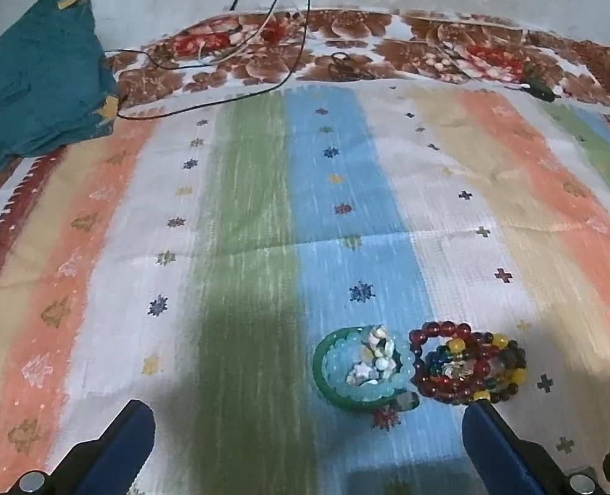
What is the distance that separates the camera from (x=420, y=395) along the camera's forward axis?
0.863 feet

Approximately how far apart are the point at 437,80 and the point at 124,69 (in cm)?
69.1

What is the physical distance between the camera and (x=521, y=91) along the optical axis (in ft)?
2.174

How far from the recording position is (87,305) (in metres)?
0.336

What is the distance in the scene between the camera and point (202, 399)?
265 mm

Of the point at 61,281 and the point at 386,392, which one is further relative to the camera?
the point at 61,281

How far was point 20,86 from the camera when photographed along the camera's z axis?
1.930 feet

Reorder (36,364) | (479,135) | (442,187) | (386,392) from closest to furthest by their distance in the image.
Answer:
(386,392) < (36,364) < (442,187) < (479,135)

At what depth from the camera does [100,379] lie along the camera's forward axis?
27.8 cm

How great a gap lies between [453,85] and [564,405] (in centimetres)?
62.5

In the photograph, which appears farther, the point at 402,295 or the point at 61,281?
the point at 61,281

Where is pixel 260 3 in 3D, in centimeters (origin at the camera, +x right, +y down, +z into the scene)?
(-11.2, -62.3, 80.9)

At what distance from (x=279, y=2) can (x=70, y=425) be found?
96.3cm

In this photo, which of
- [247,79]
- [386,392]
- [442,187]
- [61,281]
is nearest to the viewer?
[386,392]

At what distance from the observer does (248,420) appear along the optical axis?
0.252 metres

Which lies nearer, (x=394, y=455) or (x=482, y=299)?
(x=394, y=455)

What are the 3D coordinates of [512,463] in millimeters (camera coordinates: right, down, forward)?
(51, 51, 71)

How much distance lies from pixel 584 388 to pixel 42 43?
1180mm

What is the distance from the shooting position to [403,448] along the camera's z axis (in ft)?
0.772

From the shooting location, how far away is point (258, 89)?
25.84 inches

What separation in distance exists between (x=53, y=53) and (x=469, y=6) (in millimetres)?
1045

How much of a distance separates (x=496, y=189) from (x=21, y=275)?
60.2 cm

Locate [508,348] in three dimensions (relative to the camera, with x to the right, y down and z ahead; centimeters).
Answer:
(17.4, 8.1, 28.1)
